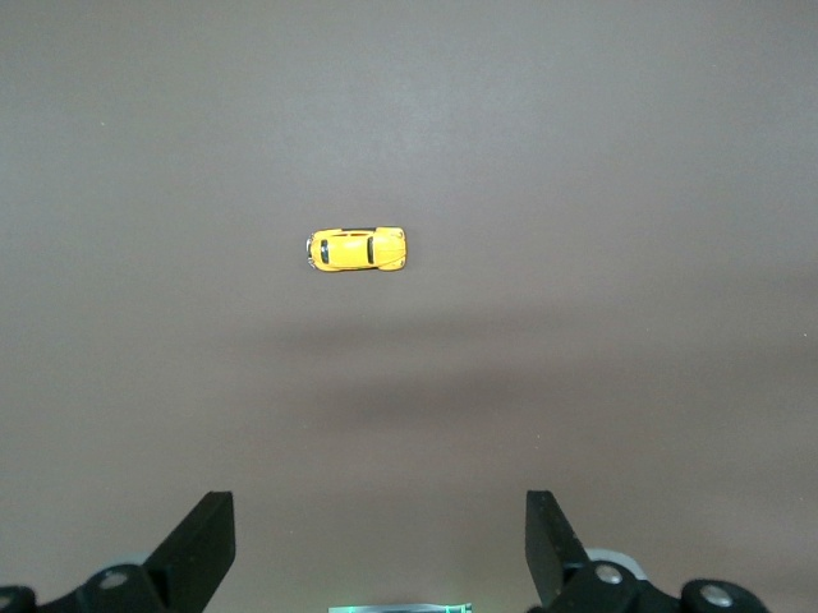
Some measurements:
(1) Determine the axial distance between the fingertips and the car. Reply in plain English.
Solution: 38.1 centimetres in the pointing direction.
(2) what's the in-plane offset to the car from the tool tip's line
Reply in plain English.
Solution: Go 5.2 centimetres left and 9.7 centimetres up.
